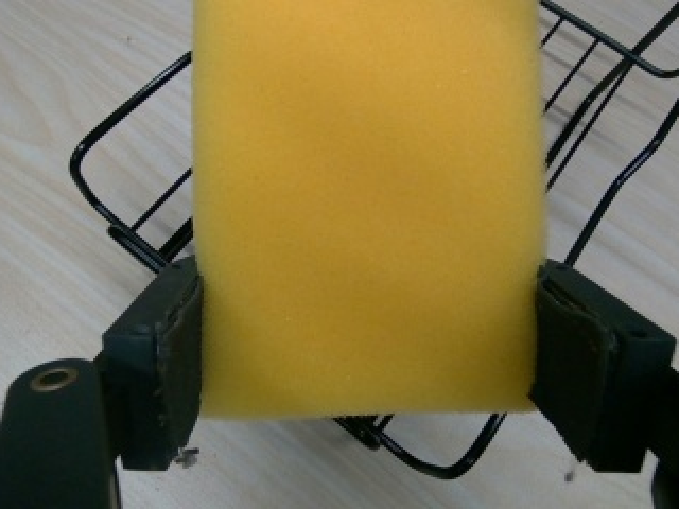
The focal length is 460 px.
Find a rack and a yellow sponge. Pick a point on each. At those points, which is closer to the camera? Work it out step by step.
Rack: pixel (627, 58), depth ≈ 20.0 cm
Yellow sponge: pixel (370, 181), depth ≈ 8.8 cm
Depths: 8.8 < 20.0
Closer: yellow sponge
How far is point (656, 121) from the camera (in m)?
0.228
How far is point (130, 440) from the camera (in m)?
0.071
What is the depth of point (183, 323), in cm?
7.8
